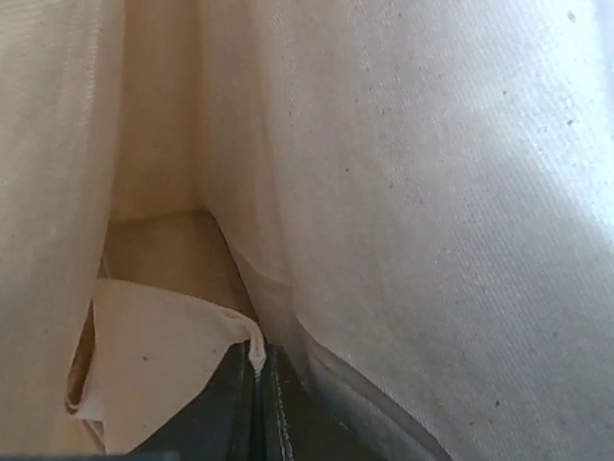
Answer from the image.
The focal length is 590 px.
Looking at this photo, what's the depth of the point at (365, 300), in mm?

98

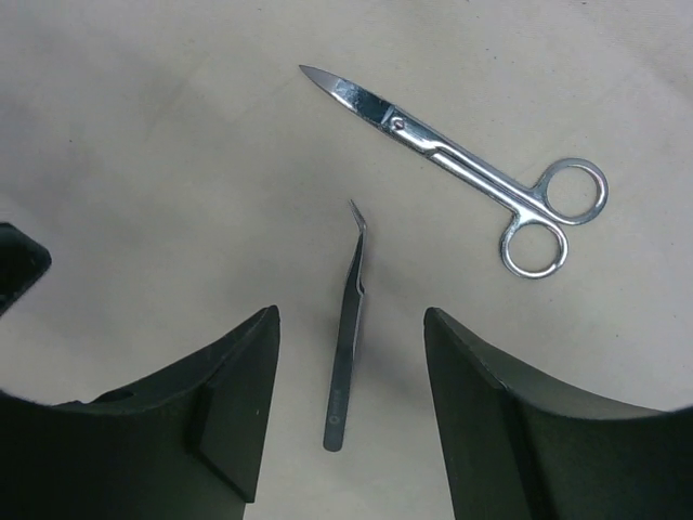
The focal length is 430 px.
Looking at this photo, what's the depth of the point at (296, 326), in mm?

195

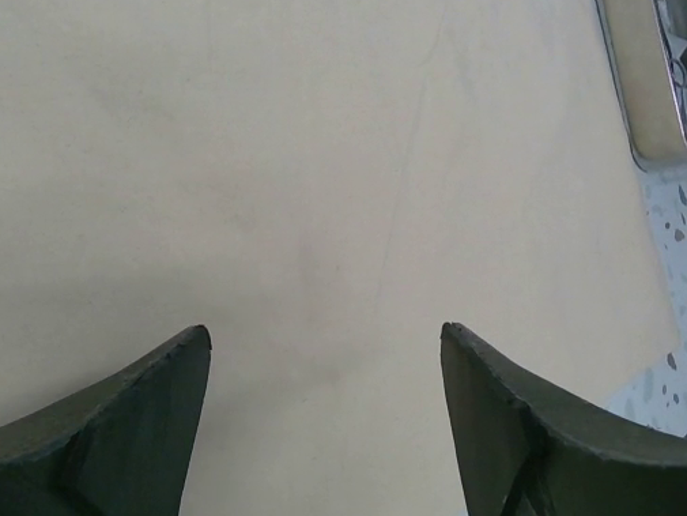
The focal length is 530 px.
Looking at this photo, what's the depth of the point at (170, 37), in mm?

219

